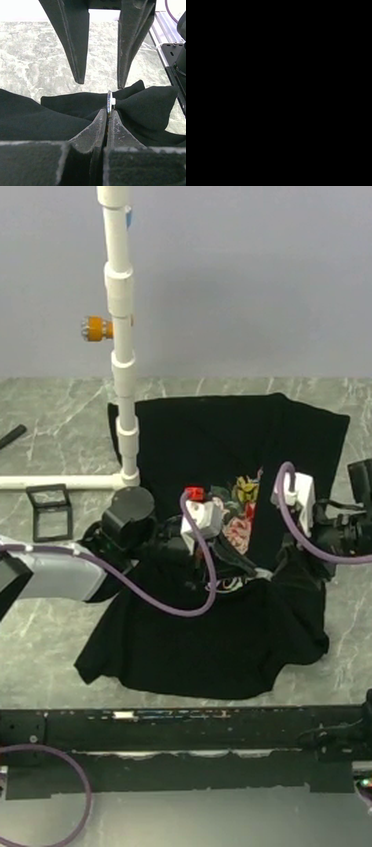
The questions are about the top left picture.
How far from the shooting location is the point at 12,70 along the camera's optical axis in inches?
15.74

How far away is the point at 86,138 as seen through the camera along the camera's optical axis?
85 millimetres

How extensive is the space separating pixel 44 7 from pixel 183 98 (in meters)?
0.311

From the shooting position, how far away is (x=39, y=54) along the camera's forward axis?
431mm

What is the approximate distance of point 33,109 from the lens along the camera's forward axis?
0.320 meters

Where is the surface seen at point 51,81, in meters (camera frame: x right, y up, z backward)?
(-0.086, 0.024, -0.377)

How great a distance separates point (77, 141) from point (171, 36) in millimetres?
495

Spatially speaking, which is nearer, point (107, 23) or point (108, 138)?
point (108, 138)

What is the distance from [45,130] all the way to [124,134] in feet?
0.700

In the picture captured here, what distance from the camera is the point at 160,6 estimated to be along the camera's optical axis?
1.836ft

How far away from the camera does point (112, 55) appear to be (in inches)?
16.75

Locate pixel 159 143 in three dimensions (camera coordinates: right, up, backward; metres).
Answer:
(0.110, -0.085, -0.269)

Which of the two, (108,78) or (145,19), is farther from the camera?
(108,78)

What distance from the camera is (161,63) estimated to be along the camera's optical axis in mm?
407

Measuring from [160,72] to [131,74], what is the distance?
71 mm

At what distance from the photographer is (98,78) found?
379 millimetres

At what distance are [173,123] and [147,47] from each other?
0.233 metres

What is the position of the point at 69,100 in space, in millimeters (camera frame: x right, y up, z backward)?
(-42, -15, -336)

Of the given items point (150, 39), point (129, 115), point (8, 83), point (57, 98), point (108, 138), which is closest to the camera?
point (108, 138)

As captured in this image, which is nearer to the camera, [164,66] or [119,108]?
[119,108]

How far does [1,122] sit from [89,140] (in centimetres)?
26.3

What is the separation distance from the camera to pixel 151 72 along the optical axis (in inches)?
15.17

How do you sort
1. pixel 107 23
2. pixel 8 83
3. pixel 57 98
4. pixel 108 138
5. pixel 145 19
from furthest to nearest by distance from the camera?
pixel 107 23
pixel 8 83
pixel 57 98
pixel 145 19
pixel 108 138
